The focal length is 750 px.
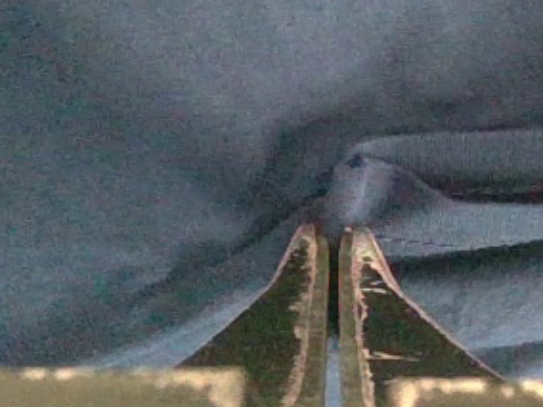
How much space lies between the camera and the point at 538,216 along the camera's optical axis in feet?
0.51

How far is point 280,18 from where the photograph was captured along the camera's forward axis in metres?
0.13

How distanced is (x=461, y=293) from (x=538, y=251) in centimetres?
2.0

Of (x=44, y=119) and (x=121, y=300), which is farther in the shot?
(x=121, y=300)

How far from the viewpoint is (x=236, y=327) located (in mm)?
96

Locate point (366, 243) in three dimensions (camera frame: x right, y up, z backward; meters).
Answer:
(0.017, -0.007, -0.132)

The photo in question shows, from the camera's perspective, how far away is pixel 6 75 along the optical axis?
120 mm

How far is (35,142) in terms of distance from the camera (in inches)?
4.98

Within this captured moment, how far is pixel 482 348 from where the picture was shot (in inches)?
7.05

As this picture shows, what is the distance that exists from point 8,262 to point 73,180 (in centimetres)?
2.0

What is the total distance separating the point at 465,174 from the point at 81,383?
0.13 m

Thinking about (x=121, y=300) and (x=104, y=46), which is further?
(x=121, y=300)

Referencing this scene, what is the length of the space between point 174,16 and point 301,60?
24 millimetres

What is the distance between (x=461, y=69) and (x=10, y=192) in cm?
8.6

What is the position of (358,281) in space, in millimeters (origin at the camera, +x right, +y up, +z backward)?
(13, -11, -111)

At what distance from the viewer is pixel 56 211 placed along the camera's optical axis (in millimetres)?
133

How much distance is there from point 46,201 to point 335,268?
51 mm

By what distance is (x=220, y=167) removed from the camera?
138mm

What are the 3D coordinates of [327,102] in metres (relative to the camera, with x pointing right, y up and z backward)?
(0.011, 0.019, -0.138)

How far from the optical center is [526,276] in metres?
0.17
